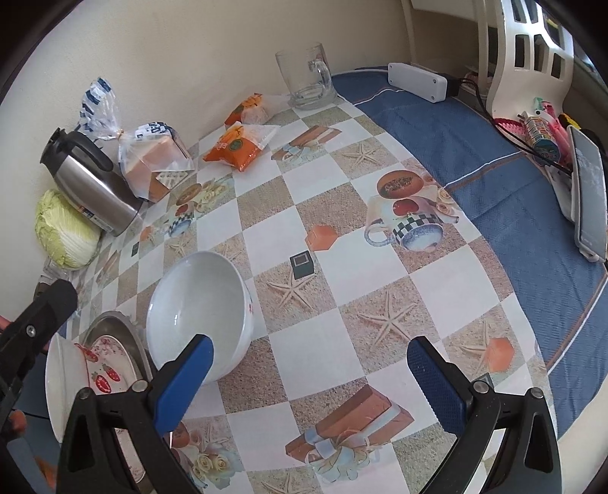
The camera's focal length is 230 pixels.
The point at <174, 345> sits 184 mm from the camera.
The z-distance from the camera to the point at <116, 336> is 187 mm.
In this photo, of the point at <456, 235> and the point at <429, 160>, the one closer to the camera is the point at <456, 235>.
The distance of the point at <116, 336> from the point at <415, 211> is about 345 mm.
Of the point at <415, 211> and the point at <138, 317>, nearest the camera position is the point at <415, 211>.
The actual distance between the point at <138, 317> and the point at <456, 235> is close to 391 mm.
